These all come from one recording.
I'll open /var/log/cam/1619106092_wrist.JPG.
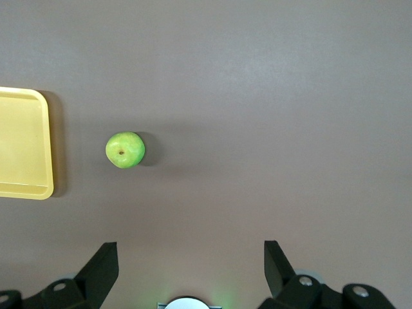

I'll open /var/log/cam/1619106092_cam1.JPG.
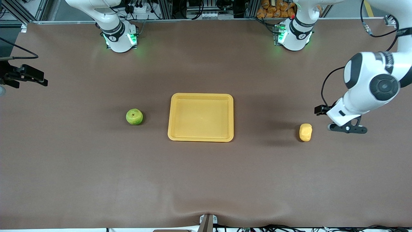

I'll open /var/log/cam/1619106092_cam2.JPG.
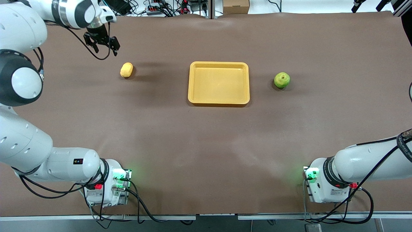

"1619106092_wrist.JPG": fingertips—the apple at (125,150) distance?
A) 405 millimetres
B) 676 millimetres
A
